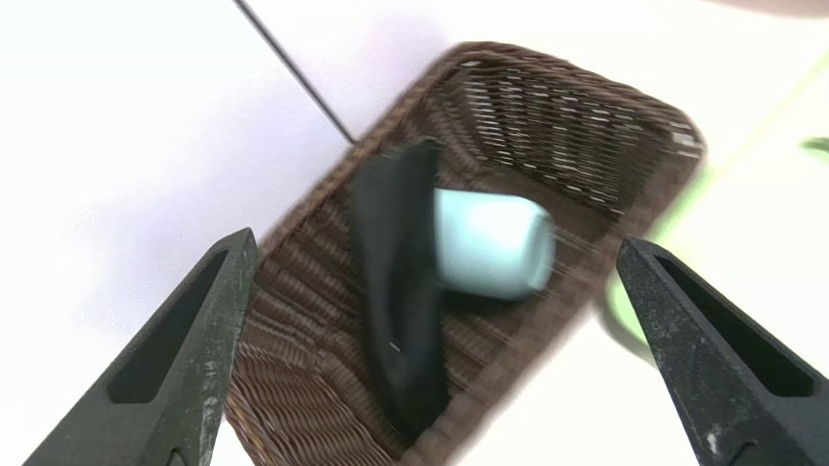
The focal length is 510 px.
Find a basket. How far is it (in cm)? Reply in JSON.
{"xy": [552, 134], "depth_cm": 34.4}
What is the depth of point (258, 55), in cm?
28.9
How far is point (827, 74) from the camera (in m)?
0.335
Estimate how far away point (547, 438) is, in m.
0.316
